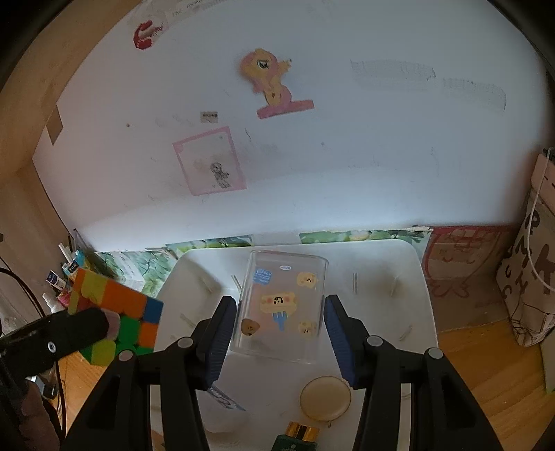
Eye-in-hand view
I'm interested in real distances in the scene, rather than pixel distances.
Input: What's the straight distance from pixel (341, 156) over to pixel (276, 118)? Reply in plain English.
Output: The distance of pixel (341, 156) from pixel (276, 118) is about 6.7 cm.
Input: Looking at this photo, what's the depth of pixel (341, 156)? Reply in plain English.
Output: In this image, the depth of pixel (341, 156) is roughly 17.7 cm.
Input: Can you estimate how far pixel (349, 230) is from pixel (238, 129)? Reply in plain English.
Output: Straight-line distance, pixel (238, 129) to pixel (349, 230): 15.7 cm.
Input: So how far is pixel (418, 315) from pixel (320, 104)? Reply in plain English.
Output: As the crow flies, pixel (418, 315) to pixel (320, 104) is 21.1 cm.
